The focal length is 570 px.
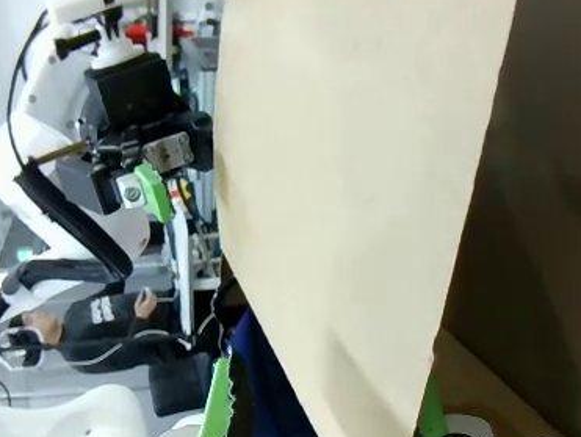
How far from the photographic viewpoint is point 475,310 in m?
0.25

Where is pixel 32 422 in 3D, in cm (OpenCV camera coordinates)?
(-39.8, 31.1, 78.0)

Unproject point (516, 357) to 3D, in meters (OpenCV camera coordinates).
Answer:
(0.094, 0.059, 0.223)

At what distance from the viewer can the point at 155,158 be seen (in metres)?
0.37

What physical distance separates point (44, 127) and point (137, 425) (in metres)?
0.53

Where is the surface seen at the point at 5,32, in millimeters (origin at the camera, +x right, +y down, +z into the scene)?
(-2914, -1889, 5129)

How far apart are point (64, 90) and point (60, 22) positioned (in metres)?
0.06

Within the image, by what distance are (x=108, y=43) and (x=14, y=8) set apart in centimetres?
574.2

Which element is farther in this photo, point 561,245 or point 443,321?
point 443,321

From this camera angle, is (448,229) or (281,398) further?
(281,398)

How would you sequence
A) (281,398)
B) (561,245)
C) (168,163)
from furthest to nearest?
(168,163), (281,398), (561,245)

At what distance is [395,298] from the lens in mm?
136

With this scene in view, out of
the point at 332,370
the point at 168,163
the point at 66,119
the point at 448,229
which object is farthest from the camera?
the point at 66,119

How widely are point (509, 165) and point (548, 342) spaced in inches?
2.84

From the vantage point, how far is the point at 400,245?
0.14 meters

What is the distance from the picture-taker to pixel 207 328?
8.361 ft

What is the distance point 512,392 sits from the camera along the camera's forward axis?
22.1 cm

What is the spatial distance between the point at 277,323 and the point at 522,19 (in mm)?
153

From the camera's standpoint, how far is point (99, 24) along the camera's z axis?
1.254 ft

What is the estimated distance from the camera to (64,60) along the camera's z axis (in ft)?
1.30

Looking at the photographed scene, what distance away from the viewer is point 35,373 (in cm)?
375.7

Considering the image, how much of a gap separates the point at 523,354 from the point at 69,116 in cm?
35.5

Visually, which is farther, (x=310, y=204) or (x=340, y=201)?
(x=310, y=204)
